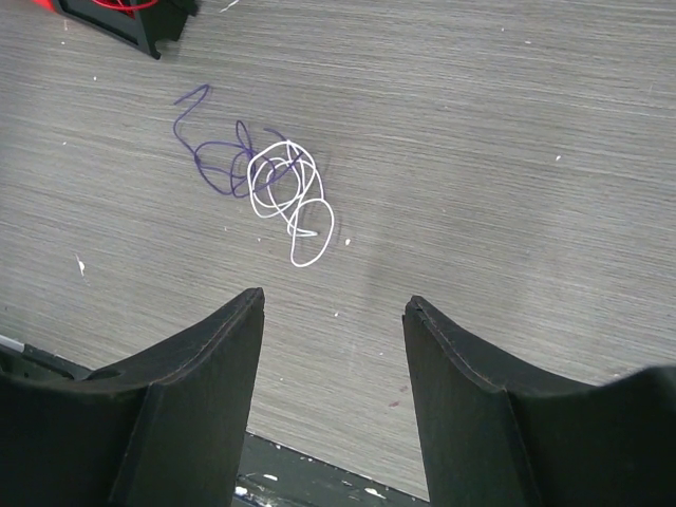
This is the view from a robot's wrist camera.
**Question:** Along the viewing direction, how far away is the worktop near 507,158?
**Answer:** 0.315 metres

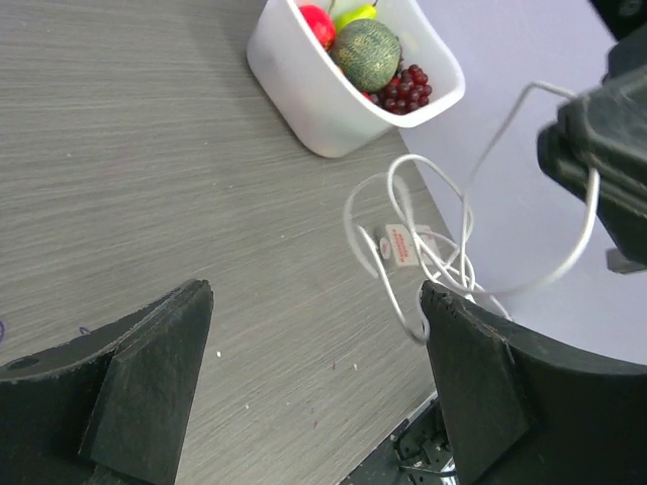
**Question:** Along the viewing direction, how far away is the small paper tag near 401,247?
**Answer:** 0.615 metres

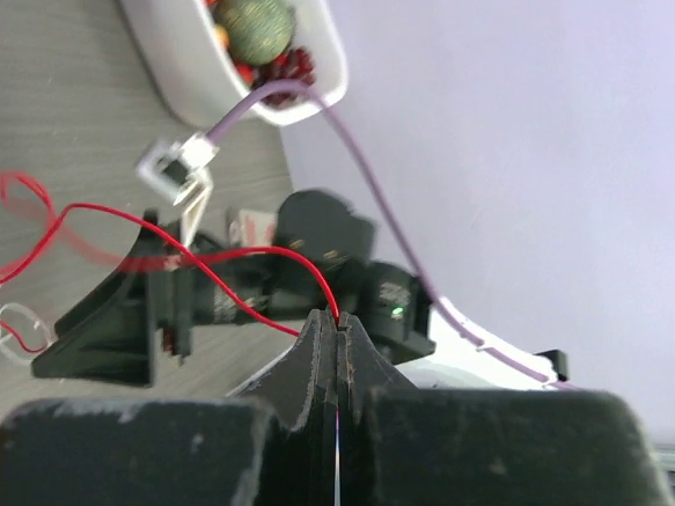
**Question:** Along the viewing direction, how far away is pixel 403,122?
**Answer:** 0.809 metres

